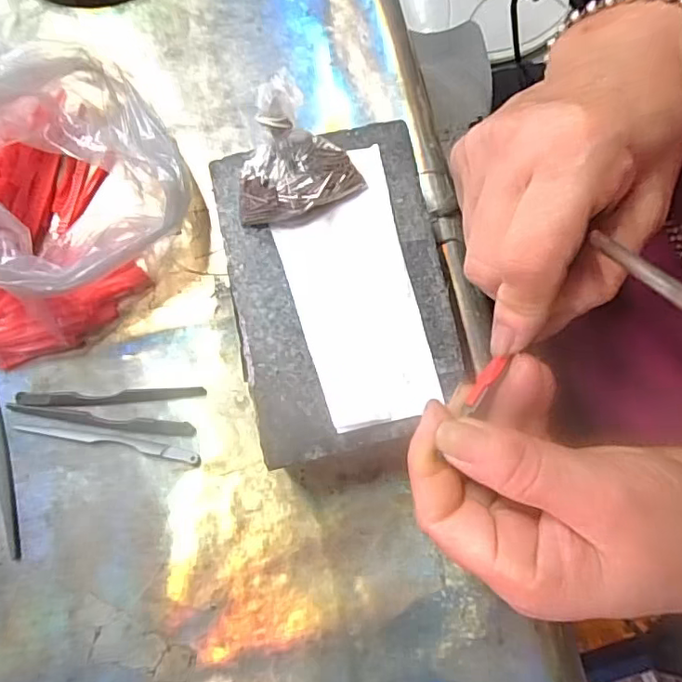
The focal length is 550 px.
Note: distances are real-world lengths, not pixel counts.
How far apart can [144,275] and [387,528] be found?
19.5 cm

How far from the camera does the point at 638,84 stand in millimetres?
195

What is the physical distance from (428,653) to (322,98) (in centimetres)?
31.9

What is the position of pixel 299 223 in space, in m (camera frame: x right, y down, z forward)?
(-0.020, -0.055, 0.256)

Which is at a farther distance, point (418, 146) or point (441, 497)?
point (418, 146)

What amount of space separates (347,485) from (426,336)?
9.9 cm

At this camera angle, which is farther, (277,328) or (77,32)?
(77,32)

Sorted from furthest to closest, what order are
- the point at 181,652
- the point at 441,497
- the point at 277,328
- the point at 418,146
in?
the point at 418,146, the point at 181,652, the point at 277,328, the point at 441,497

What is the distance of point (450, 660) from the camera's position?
0.287 m

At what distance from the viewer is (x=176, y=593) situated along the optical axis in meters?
0.287

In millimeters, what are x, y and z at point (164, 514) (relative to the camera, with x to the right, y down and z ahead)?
(-95, 93, 294)

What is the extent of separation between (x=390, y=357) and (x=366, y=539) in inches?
4.29

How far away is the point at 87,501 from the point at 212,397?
0.087m

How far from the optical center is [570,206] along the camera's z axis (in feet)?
0.566

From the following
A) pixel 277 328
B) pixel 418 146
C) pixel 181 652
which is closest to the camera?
pixel 277 328

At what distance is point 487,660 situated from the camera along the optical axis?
28.8cm

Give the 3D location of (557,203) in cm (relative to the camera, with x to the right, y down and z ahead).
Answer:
(6.7, -4.2, 17.4)

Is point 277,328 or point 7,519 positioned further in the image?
point 7,519

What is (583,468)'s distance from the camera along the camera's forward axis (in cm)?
18.4

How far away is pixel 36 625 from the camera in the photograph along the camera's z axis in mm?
284

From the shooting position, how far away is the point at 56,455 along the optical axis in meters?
0.298

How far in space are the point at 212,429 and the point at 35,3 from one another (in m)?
0.296

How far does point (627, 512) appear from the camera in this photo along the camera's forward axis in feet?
0.579
